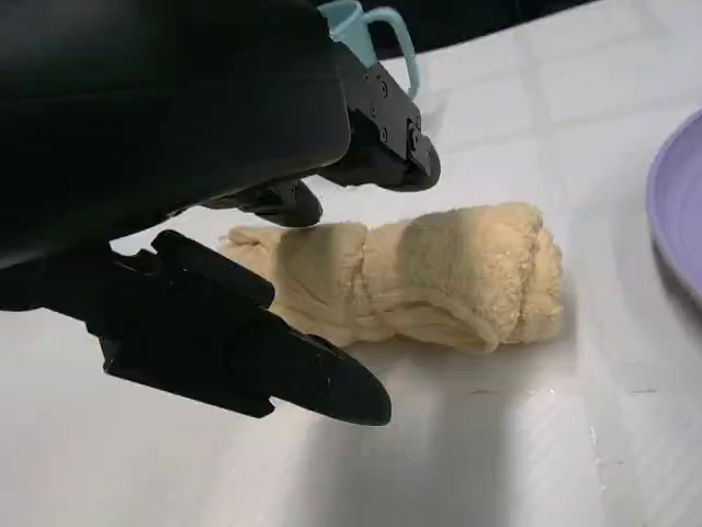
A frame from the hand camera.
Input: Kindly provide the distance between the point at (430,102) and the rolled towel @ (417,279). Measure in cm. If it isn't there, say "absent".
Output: around 24.5 centimeters
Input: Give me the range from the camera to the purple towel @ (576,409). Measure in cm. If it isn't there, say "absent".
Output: absent
